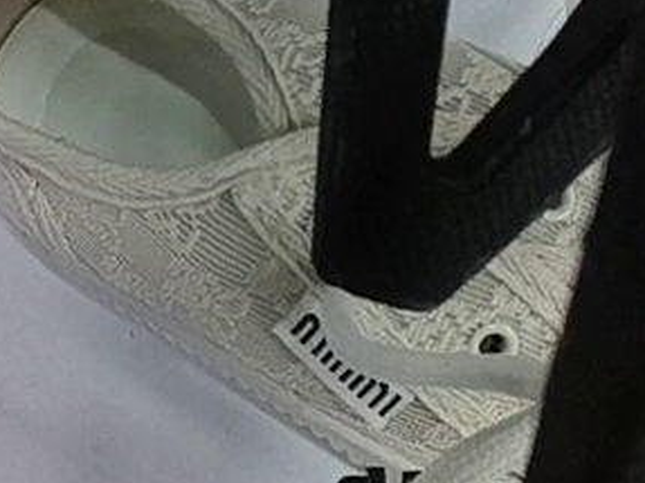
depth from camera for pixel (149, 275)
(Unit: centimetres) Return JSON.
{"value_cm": 13.1}
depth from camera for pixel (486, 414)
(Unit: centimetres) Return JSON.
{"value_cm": 12.4}
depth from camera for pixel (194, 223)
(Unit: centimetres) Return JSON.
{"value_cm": 12.2}
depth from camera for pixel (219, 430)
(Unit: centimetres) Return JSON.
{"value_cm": 18.1}
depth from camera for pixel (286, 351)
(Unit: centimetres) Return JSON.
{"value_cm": 12.4}
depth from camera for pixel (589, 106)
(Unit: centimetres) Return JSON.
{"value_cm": 7.7}
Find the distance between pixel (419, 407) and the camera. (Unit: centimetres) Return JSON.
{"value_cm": 12.4}
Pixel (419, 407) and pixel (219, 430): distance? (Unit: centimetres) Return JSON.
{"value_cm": 7.3}
